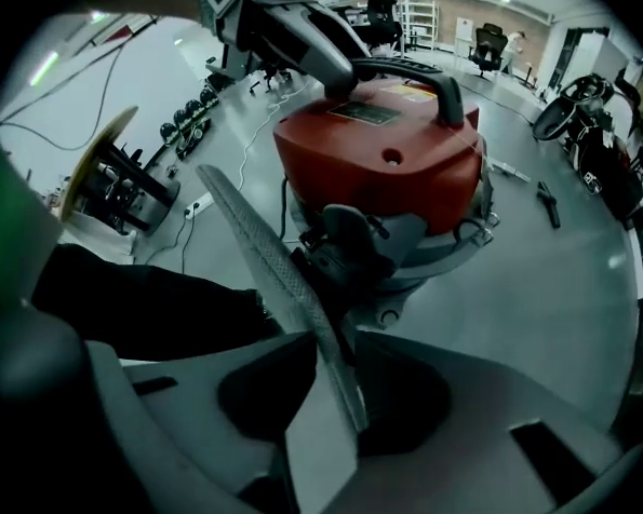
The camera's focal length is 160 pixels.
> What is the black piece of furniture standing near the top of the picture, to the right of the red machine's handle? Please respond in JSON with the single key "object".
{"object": "office chair"}
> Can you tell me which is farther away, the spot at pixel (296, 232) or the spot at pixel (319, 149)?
The spot at pixel (296, 232)
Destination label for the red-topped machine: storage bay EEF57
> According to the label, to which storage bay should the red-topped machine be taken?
Storage bay EEF57
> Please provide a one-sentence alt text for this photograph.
A gripper-mounted camera views a red and grey machine with a black handle on the floor of a bright workshop-like room.
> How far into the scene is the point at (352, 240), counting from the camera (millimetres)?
Approximately 110 mm
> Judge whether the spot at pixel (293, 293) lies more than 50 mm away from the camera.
Yes
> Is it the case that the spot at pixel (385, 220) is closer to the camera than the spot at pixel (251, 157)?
Yes
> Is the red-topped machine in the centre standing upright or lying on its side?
Standing upright
